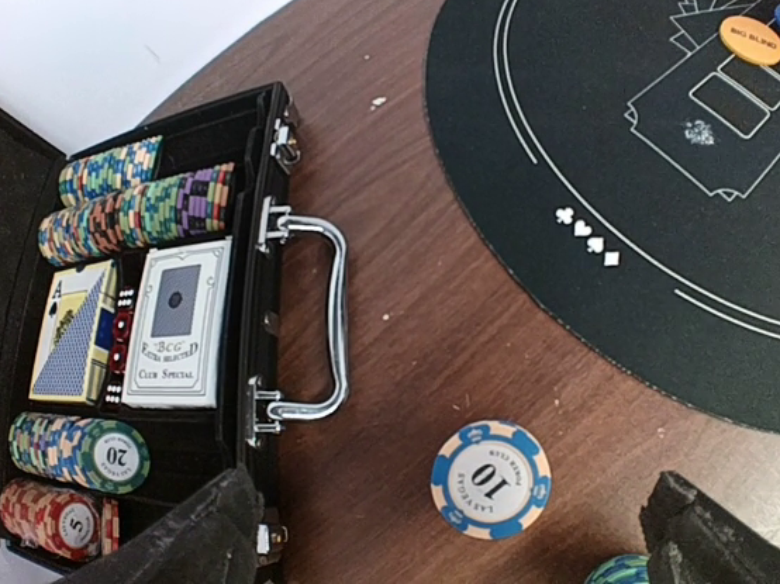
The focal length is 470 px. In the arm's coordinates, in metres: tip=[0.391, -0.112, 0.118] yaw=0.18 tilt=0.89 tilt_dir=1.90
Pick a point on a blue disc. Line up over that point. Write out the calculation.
Blue disc: pixel (492, 479)
Where the gripper would land: (482, 495)
Gap right in the image ≈ 0.003 m
Gap up in the image ≈ 0.006 m
Image right, in the arm's axes = (cos(yaw), sin(yaw)) = (cos(0.18), sin(0.18)) = (0.984, 0.179)
Image up, in the arm's axes = (-sin(yaw), cos(yaw)) = (-0.179, 0.984)
Move = gap right × image right + gap up × image up = 0.003 × (0.984, 0.179) + 0.006 × (-0.179, 0.984) = (0.002, 0.006) m
Target = tip + move = (0.391, -0.112) + (0.002, 0.006) = (0.393, -0.106) m
Distance to move = √(0.002² + 0.006²) = 0.006 m
Lined up before the move (within 0.02 m)? 0.006 < 0.02, so yes
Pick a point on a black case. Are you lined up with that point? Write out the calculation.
Black case: pixel (197, 130)
Where the gripper would land: (482, 495)
Gap right in the image ≈ -0.185 m
Gap up in the image ≈ 0.205 m
Image right, in the arm's axes = (cos(yaw), sin(yaw)) = (cos(0.18), sin(0.18)) = (0.984, 0.179)
Image up, in the arm's axes = (-sin(yaw), cos(yaw)) = (-0.179, 0.984)
Move = gap right × image right + gap up × image up = -0.185 × (0.984, 0.179) + 0.205 × (-0.179, 0.984) = (-0.219, 0.169) m
Target = tip + move = (0.391, -0.112) + (-0.219, 0.169) = (0.172, 0.057) m
Distance to move = √((-0.219)² + 0.169²) = 0.277 m
Lined up (within 0.02 m)? 0.277 ≥ 0.02, so no
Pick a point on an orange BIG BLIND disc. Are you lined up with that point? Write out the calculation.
Orange BIG BLIND disc: pixel (751, 41)
Where the gripper would land: (482, 495)
Gap right in the image ≈ 0.192 m
Gap up in the image ≈ 0.255 m
Image right, in the arm's axes = (cos(yaw), sin(yaw)) = (cos(0.18), sin(0.18)) = (0.984, 0.179)
Image up, in the arm's axes = (-sin(yaw), cos(yaw)) = (-0.179, 0.984)
Move = gap right × image right + gap up × image up = 0.192 × (0.984, 0.179) + 0.255 × (-0.179, 0.984) = (0.143, 0.285) m
Target = tip + move = (0.391, -0.112) + (0.143, 0.285) = (0.534, 0.173) m
Distance to move = √(0.143² + 0.285²) = 0.319 m
Lined up (within 0.02 m)? 0.319 ≥ 0.02, so no
